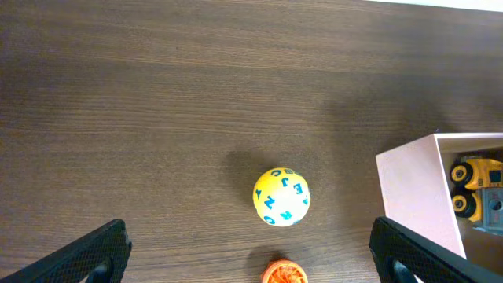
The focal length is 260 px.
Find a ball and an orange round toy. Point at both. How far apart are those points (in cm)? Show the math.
Ball: pixel (281, 192), depth ≈ 27.1 cm
Orange round toy: pixel (284, 271), depth ≈ 28.8 cm
Difference in the image plane ≈ 9.3 cm
Depth difference = 28.8 - 27.1 = 1.7 cm
Total distance = sqrt(difference in the image plane^2 + depth difference^2) = sqrt(9.3^2 + 1.7^2) = 9.5 cm
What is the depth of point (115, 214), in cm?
30.3
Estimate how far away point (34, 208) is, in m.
0.294
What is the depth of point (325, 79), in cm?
39.4
